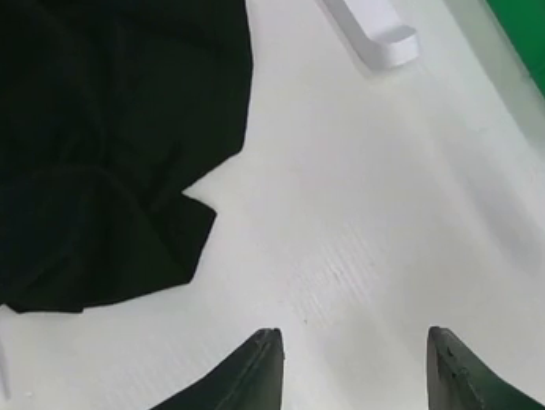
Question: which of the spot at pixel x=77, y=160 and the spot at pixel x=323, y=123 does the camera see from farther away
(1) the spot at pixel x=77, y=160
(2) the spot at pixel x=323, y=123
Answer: (2)

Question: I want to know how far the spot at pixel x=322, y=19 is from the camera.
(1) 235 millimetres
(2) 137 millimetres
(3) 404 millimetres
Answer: (3)

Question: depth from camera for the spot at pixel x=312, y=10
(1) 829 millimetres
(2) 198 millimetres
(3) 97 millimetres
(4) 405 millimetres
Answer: (4)

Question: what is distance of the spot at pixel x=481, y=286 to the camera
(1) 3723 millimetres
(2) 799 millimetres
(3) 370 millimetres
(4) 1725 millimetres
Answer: (3)

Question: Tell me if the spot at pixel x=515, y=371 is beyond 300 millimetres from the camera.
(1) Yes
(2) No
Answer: (1)

